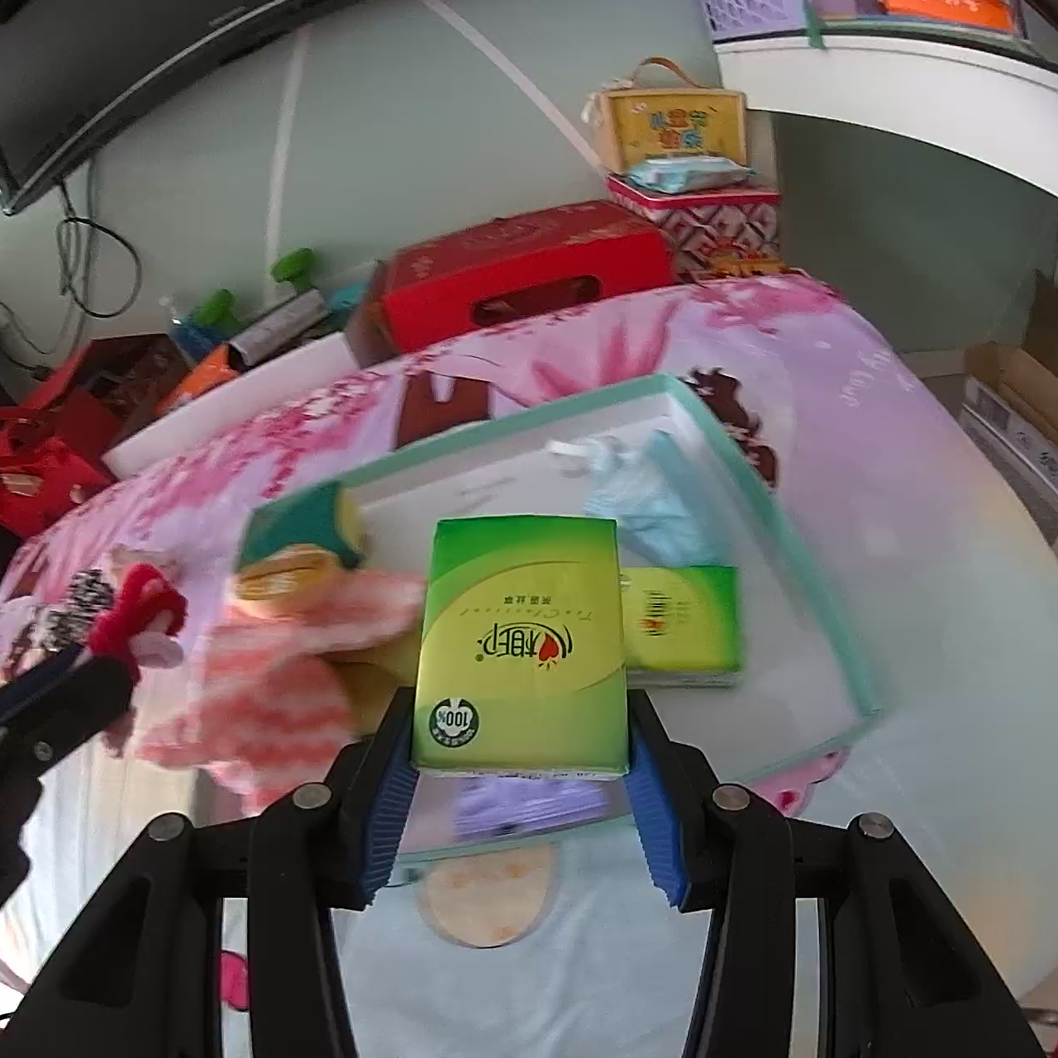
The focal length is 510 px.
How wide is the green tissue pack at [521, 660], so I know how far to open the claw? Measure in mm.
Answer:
45 millimetres
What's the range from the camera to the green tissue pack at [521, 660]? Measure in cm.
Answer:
10.9 centimetres
